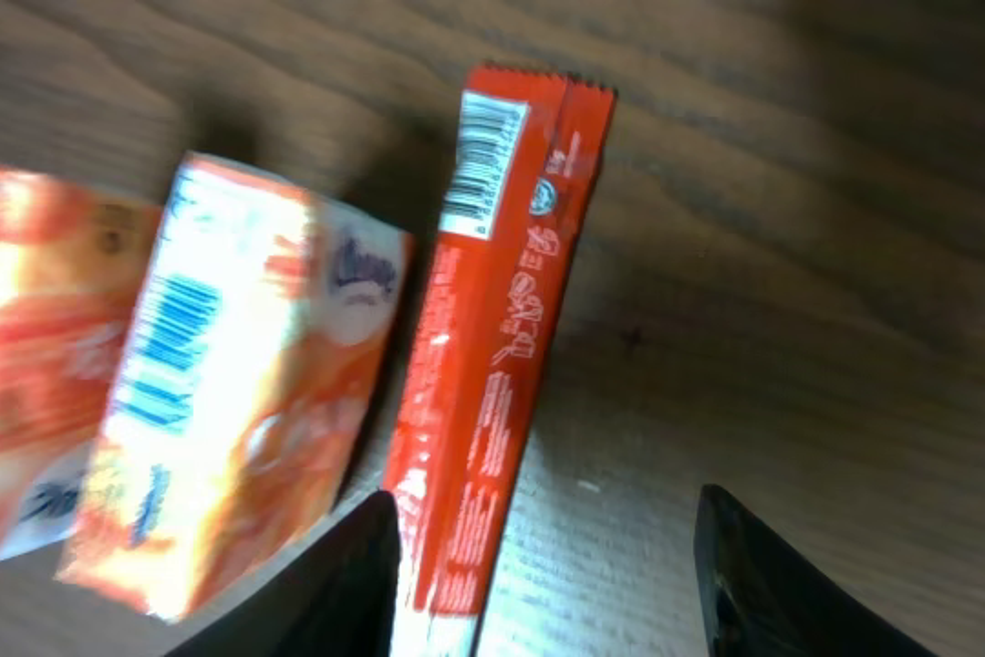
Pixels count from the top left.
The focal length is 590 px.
How broad is the barcode located at (493,117)?

About 0.5 inches

The barcode located at (493,117) — how long is it?

About 1.2 inches

